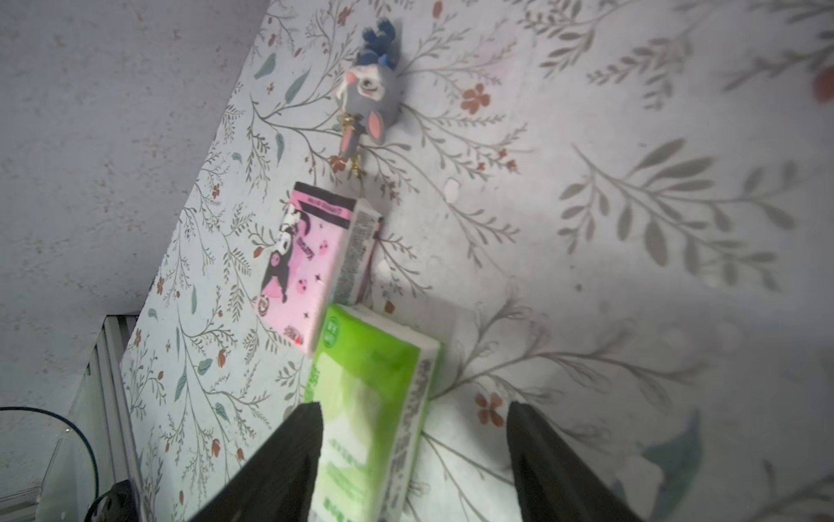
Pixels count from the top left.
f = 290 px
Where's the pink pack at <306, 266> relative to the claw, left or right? Left.
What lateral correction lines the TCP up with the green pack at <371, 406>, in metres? Left by 0.016 metres.
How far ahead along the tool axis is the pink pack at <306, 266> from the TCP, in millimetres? Approx. 62 millimetres.
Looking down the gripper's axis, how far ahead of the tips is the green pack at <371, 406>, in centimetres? Approx. 1.1 centimetres.
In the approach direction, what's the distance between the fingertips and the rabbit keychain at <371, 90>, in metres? Approx. 0.099 metres.
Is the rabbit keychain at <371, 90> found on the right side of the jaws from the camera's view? No.
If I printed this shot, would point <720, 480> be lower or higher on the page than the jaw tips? Lower.
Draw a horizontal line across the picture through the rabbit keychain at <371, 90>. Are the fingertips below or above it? Below.
